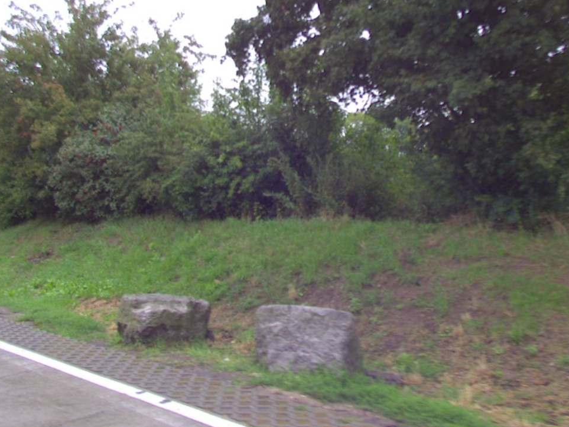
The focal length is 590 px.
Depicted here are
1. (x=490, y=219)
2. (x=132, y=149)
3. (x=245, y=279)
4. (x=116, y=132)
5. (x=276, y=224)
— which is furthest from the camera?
(x=116, y=132)

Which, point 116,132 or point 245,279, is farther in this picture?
point 116,132

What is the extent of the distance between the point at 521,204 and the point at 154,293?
6.09 meters

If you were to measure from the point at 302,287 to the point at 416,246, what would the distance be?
1759mm

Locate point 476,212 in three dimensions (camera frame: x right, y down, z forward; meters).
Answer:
(2.95, -0.01, 9.10)

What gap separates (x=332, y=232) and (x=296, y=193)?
1.99 meters

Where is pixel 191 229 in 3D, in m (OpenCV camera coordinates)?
(-1.97, 0.32, 12.42)

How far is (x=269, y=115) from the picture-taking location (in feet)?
41.1

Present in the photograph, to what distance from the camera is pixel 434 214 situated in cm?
980

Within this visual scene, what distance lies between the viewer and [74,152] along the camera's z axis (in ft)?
49.2

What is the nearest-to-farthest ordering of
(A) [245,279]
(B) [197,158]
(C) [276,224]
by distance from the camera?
(A) [245,279] → (C) [276,224] → (B) [197,158]

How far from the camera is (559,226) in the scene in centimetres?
827

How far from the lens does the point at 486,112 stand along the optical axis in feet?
30.4

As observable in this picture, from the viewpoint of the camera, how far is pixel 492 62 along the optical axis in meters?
7.61

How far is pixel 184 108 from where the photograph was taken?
15.3 m

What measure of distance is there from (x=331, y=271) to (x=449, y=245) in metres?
1.75

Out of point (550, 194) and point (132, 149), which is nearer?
point (550, 194)

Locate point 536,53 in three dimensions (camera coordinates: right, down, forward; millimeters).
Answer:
(3221, -1985, 7525)

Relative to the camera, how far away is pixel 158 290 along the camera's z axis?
10297mm

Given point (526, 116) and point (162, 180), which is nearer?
point (526, 116)

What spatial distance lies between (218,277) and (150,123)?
229 inches

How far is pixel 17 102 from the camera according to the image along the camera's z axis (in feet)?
59.6

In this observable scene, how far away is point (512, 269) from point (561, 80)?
267 centimetres
